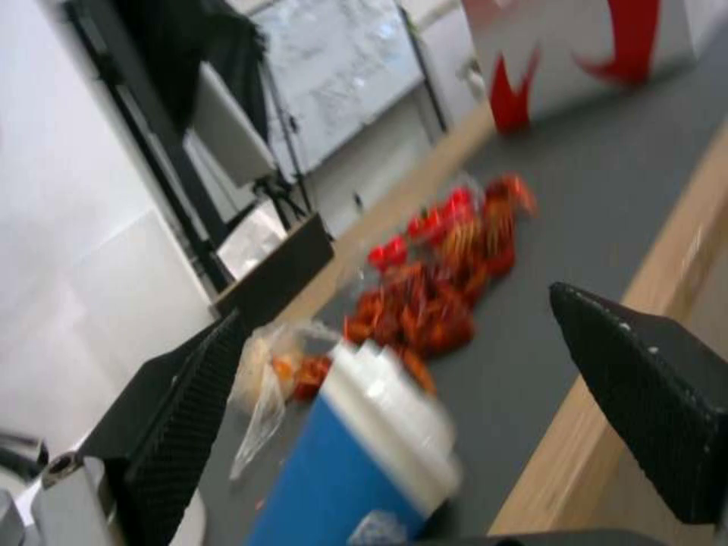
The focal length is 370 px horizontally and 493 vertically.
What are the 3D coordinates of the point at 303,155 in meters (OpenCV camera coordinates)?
(-0.416, -0.635, 2.578)

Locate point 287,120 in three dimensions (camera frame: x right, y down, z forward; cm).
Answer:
(-51.2, -79.4, 249.7)

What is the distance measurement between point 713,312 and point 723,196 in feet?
0.244

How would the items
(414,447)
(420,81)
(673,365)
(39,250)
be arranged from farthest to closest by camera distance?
(420,81) → (39,250) → (414,447) → (673,365)

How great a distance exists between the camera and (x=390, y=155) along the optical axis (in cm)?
324.2

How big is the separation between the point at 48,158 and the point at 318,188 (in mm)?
2326

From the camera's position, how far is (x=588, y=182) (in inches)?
14.18

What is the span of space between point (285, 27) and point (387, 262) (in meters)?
2.444

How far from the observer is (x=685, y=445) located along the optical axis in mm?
71

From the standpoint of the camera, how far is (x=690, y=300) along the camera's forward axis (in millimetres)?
215

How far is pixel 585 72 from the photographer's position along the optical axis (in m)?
0.530

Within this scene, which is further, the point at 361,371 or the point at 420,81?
the point at 420,81

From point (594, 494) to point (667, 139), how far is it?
0.957 feet

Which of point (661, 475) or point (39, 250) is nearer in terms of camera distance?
point (661, 475)

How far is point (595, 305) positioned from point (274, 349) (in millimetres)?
327

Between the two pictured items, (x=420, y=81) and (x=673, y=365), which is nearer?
(x=673, y=365)

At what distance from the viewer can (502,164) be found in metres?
0.543

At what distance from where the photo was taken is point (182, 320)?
633 millimetres

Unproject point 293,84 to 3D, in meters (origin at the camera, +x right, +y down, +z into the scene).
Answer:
(-0.481, -0.987, 2.524)

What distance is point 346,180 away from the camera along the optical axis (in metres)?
3.003

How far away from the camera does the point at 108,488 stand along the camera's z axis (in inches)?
2.56

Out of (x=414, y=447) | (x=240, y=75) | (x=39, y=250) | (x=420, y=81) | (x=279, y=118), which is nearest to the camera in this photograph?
(x=414, y=447)

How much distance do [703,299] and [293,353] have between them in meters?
0.323
